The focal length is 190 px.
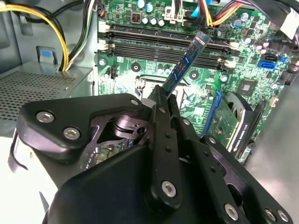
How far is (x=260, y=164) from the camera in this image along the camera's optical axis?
0.273 m

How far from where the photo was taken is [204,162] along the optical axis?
89 mm

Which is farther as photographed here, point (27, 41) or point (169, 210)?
point (27, 41)

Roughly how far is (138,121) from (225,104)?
14.4cm

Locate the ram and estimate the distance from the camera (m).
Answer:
[187,60], 0.152 m

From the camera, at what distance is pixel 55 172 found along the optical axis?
6.7 centimetres

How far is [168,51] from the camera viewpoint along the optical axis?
0.724ft

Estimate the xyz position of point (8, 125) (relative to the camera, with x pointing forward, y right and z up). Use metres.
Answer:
(0.131, -0.101, -0.011)

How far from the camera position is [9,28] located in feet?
0.733

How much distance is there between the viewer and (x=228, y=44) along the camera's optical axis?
0.648ft

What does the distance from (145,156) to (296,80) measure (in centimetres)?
23.1

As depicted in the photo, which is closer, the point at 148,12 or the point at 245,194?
the point at 245,194

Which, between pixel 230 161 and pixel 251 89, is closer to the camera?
pixel 230 161

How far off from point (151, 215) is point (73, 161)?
0.036 m

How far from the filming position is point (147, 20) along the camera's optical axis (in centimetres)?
19.8

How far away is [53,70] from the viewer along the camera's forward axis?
233 mm

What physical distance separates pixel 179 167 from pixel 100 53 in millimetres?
194

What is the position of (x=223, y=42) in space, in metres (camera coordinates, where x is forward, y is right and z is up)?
(0.201, 0.081, 0.074)
